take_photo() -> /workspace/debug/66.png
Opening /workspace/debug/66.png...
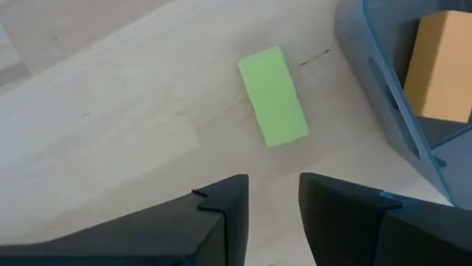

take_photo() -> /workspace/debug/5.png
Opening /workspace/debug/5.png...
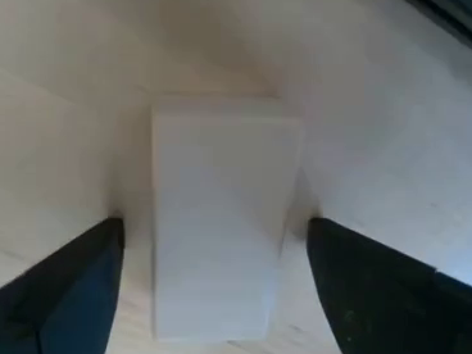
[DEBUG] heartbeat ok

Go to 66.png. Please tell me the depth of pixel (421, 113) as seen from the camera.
Pixel (421, 113) sits 7.7 in from the camera.
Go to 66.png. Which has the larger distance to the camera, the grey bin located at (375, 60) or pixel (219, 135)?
Depth comparison of the grey bin located at (375, 60) and pixel (219, 135): the farther is pixel (219, 135).
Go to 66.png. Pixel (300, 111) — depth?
From where the picture was taken, pixel (300, 111) is about 8.4 in away.
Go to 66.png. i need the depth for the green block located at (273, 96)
Seen from the camera, the green block located at (273, 96) lies at a depth of 8.3 in.
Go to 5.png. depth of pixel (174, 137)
The z-distance from the camera to pixel (174, 137) is 3.4 in.
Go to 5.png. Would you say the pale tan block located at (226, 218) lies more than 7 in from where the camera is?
No.
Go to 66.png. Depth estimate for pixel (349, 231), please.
Seen from the camera, pixel (349, 231) lies at a depth of 2.9 in.
